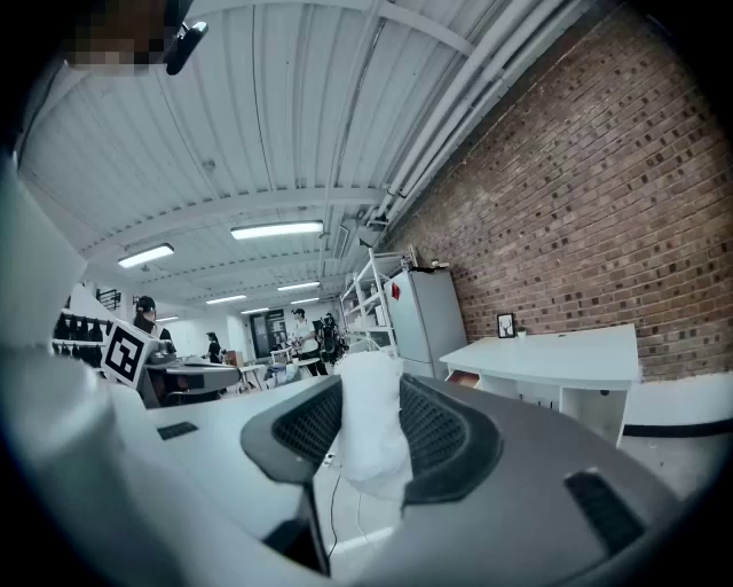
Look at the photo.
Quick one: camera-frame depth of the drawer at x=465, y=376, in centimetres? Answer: Roughly 119.7 cm from the viewpoint.
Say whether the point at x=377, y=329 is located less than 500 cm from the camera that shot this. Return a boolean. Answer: True
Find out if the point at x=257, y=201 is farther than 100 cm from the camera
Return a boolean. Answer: True
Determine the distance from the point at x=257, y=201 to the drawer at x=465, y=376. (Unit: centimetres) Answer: The distance is about 282.5 cm.
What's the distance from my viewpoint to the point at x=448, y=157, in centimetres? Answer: About 147.6 cm from the camera.
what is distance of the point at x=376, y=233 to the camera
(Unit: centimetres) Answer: Looks like 292.2 cm.
